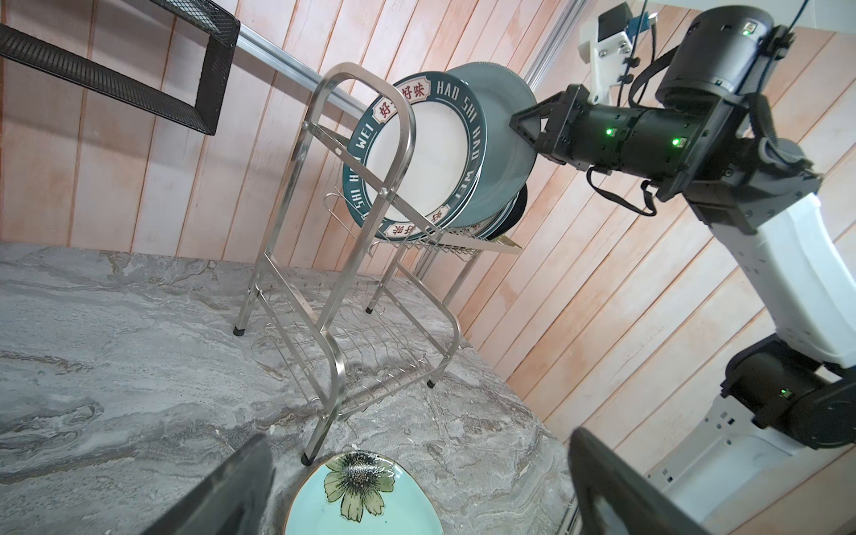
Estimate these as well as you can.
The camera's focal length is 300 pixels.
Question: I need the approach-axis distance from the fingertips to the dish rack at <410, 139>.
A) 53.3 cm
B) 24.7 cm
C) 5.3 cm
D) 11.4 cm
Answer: B

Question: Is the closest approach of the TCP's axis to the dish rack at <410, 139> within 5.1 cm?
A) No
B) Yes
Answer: A

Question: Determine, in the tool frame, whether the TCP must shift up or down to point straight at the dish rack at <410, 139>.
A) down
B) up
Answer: B

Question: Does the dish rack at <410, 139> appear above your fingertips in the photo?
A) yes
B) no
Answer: A

